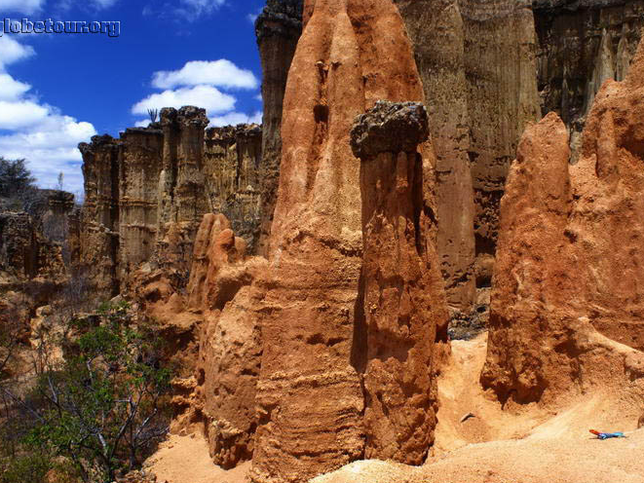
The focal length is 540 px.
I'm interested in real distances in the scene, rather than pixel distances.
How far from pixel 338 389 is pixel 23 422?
972 cm

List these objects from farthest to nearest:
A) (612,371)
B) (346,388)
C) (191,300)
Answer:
(191,300), (346,388), (612,371)

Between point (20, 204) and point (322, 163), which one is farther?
point (20, 204)

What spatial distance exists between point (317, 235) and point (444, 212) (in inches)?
281

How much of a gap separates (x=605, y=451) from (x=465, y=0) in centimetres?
1253

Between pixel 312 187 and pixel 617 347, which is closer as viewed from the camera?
pixel 617 347

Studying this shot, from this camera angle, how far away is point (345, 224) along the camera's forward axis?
252 inches

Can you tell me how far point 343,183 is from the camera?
21.5 feet

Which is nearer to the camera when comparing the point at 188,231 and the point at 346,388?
the point at 346,388

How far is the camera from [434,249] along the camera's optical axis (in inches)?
260

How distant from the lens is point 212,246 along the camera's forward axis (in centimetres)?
1038

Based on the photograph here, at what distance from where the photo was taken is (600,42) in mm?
19237

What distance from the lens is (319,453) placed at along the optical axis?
5.83 meters

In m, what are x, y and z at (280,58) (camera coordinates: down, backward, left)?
(-6.54, -19.55, 1.50)

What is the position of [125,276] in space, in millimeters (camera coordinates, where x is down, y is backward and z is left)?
(1914, -30449, 10883)

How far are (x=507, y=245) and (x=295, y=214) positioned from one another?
8.26 feet

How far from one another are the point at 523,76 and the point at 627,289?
31.7 ft

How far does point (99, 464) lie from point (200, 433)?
6.69 ft

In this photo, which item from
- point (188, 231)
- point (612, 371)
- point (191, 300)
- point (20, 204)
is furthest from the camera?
point (20, 204)

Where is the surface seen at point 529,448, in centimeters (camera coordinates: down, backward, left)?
(155, -403, -155)

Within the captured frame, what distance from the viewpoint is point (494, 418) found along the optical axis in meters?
6.00

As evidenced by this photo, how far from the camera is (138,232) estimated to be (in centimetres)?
3176

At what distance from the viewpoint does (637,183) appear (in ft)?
18.8
